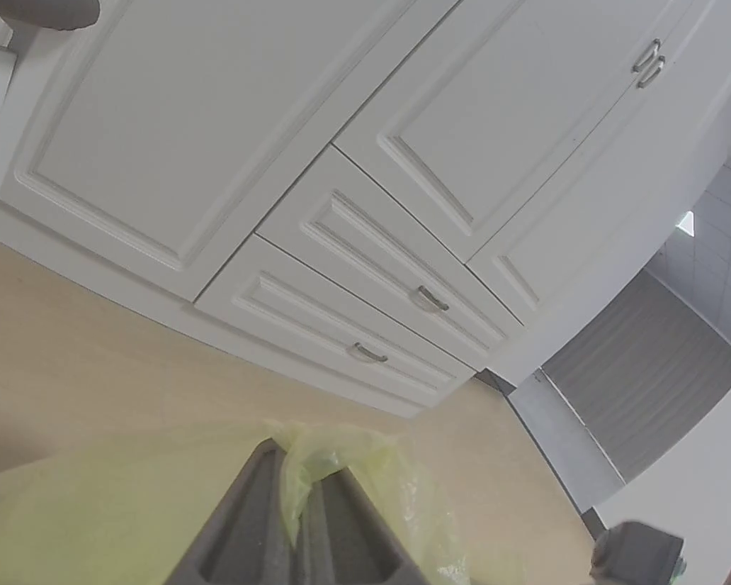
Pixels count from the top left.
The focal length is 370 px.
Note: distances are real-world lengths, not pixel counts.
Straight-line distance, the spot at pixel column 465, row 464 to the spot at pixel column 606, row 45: 1.245 m.
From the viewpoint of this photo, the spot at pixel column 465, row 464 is 1.229 m away.
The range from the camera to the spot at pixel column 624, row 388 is 5.468 m.
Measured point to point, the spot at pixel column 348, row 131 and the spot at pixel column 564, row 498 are 2.331 m apart.
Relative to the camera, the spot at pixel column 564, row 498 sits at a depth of 1.909 m.
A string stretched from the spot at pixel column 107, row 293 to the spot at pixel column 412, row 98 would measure 0.594 m.
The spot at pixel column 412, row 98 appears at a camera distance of 0.503 m.
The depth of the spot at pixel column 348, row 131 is 0.503 m.
